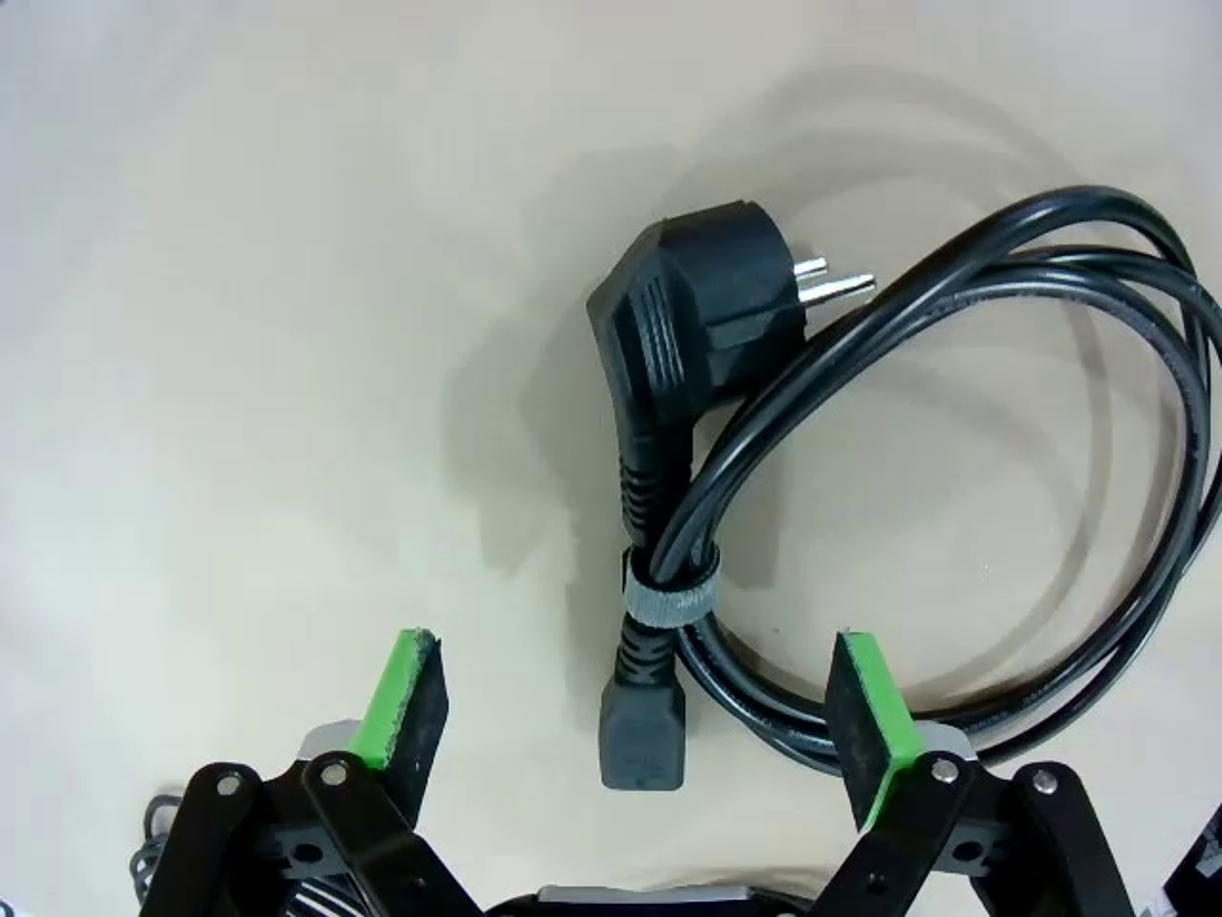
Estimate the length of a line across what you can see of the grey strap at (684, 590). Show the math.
Real size ≈ 2.0 cm
Opposite edges: (623, 592), (718, 590)
Apparent size = √((718 - 623)² + (592 - 590)²) = 95 px
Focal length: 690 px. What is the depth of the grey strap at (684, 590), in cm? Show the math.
Depth = focal length · real size / apparent size = 690 · 2.0 / 95 = 14.5 cm
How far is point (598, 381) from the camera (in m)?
0.151
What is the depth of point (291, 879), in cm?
9.0
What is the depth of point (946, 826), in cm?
7.6
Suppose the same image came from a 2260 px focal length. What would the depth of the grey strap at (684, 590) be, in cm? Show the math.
Depth = focal length · real size / apparent size = 2260 · 2.0 / 95 = 47.6 cm
